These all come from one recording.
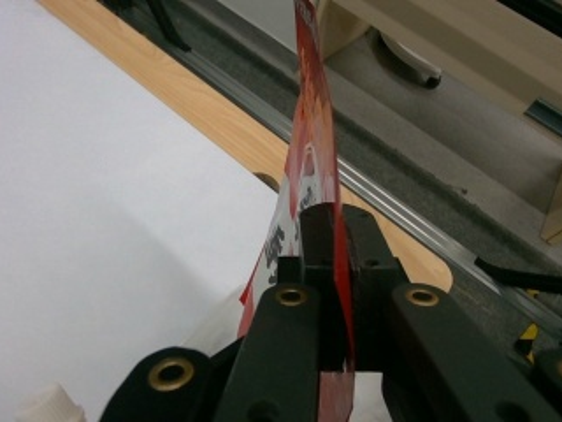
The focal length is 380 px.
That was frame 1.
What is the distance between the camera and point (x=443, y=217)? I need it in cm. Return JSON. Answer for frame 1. {"estimate_cm": 131}
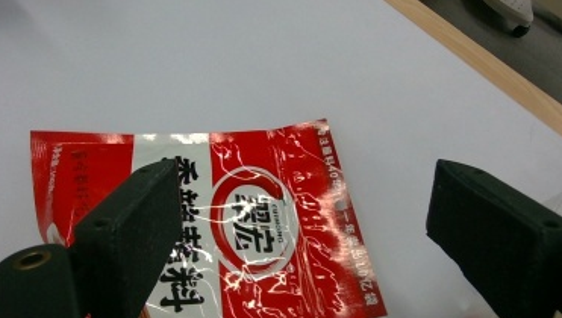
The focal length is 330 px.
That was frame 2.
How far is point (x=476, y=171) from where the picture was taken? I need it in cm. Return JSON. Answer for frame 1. {"estimate_cm": 148}
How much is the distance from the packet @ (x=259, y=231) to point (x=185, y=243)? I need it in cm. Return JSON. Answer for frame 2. {"estimate_cm": 5}
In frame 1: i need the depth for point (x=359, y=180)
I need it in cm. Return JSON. {"estimate_cm": 131}
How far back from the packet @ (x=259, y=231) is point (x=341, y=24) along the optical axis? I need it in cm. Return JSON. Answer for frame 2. {"estimate_cm": 15}
